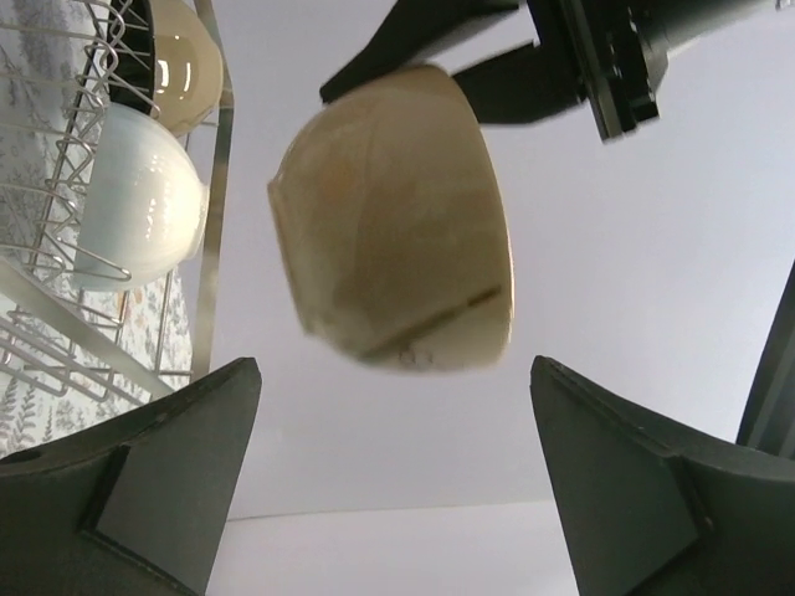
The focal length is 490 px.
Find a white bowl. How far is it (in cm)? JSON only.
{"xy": [144, 216], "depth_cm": 27.3}
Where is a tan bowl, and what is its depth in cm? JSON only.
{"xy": [189, 62], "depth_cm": 33.0}
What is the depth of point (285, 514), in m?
0.882
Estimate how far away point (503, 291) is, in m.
0.138
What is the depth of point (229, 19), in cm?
57.2
